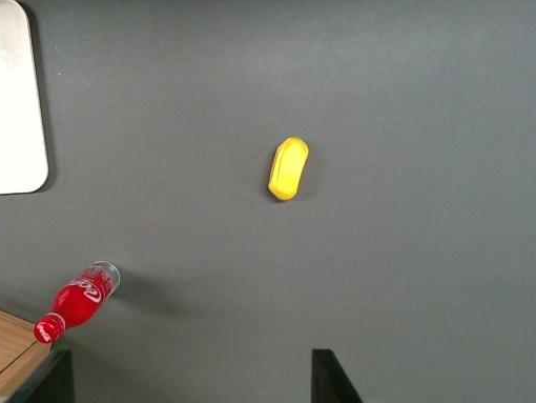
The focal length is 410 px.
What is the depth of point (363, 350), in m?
0.62
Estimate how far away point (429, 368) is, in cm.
62.0
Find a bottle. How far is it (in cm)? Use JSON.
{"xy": [76, 302], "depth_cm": 49.9}
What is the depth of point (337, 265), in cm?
59.5
